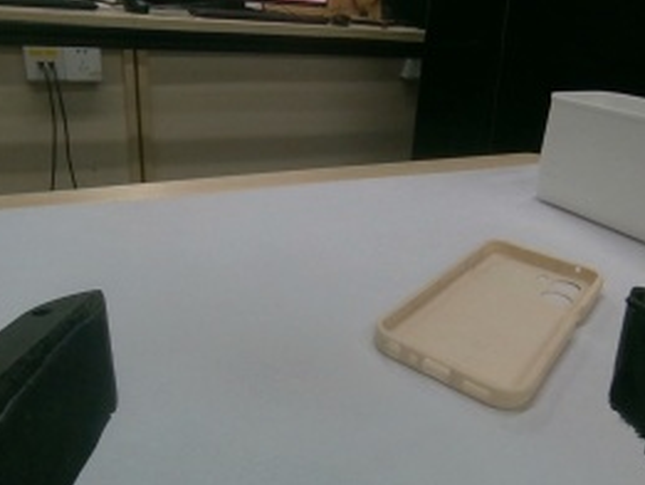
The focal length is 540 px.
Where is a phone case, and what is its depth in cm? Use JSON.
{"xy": [480, 330], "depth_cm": 29.5}
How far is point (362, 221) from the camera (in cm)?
41.9
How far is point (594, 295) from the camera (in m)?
0.332
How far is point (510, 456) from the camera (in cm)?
21.4
